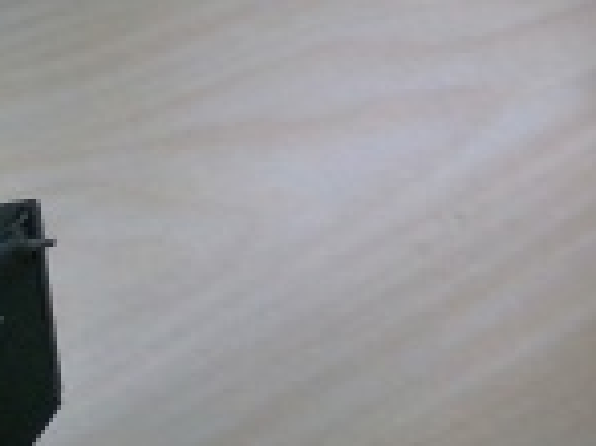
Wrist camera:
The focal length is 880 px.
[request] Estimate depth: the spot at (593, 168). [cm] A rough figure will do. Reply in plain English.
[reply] 17 centimeters from the camera.
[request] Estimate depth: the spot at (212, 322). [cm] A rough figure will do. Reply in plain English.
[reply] 16 centimeters from the camera.
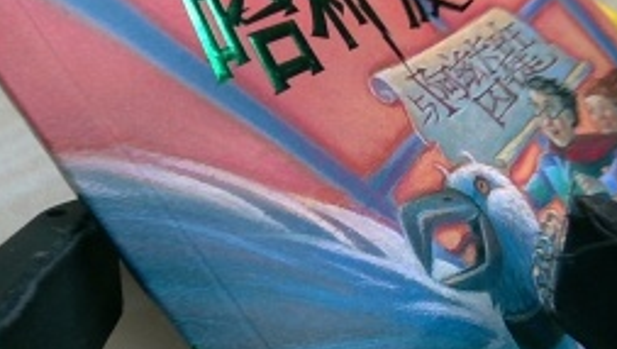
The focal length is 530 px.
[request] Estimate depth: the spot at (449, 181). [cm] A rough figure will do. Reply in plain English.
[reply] 12 centimeters from the camera.
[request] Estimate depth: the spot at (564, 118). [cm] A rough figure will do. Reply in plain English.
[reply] 15 centimeters from the camera.
